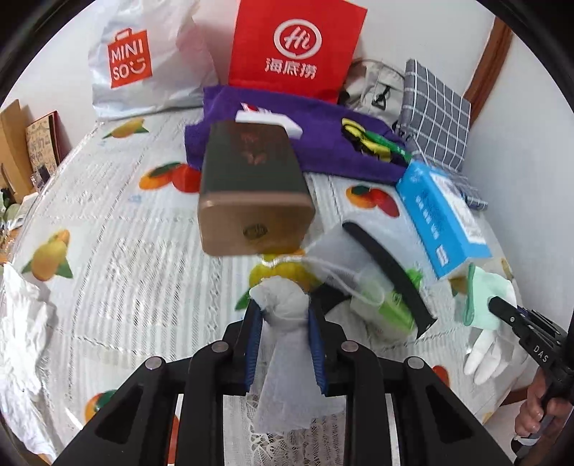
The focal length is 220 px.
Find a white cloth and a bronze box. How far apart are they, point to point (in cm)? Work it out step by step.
White cloth: pixel (287, 358), depth ≈ 10.3 cm
Bronze box: pixel (250, 193), depth ≈ 13.7 cm
Gap across the image ≈ 9.4 cm
Depth gap = 13.7 - 10.3 = 3.4 cm
Straight-line distance = √(gap across the image² + depth gap²) = √(9.4² + 3.4²) = 10.0 cm
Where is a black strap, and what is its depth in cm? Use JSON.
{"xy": [391, 272], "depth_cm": 17.3}
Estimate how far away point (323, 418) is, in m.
0.121
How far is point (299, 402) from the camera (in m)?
0.106
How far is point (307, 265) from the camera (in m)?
0.179
